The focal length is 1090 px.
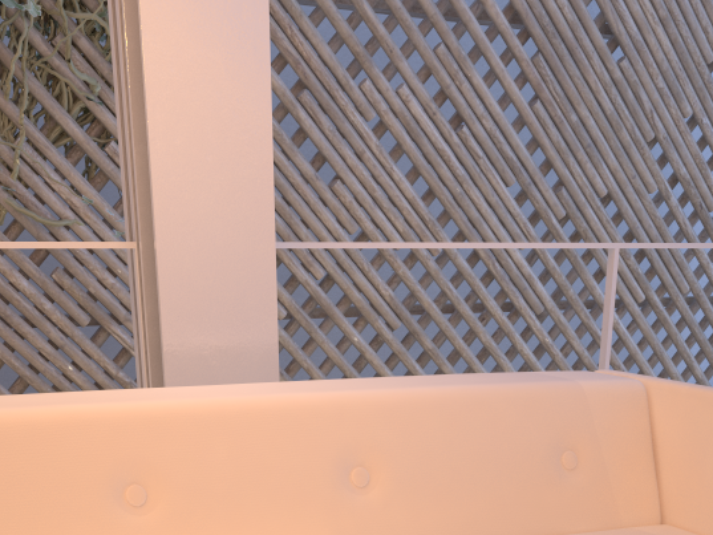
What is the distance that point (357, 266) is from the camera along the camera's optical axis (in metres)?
3.35

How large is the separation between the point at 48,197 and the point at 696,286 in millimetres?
2188

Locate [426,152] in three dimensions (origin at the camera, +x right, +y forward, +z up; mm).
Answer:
(198, 3439, 294)

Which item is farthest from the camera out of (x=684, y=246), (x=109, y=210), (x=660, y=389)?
(x=109, y=210)

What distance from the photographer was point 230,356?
4.71 feet

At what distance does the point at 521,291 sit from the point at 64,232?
142 cm

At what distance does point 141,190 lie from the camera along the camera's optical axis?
4.84ft

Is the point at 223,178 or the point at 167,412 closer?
the point at 167,412

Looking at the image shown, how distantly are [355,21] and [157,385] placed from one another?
2.06m

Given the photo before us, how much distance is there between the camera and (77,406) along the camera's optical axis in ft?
3.31

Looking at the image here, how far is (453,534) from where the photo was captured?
1097 mm

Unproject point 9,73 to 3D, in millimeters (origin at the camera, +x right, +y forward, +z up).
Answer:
(-780, 2831, 397)

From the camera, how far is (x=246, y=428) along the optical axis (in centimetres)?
105

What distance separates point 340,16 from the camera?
10.8 feet

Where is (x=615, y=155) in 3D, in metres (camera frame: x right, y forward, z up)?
(0.80, 3.79, 0.31)

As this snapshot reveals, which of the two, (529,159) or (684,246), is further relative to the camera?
(529,159)

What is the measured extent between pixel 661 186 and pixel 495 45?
1303mm

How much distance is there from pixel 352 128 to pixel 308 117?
134 mm

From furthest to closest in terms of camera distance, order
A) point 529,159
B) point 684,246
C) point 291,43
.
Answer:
point 529,159 → point 291,43 → point 684,246

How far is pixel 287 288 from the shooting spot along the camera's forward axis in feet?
10.8

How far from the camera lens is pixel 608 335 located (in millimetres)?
1773

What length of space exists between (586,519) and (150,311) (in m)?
0.63

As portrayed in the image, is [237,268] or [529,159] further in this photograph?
[529,159]
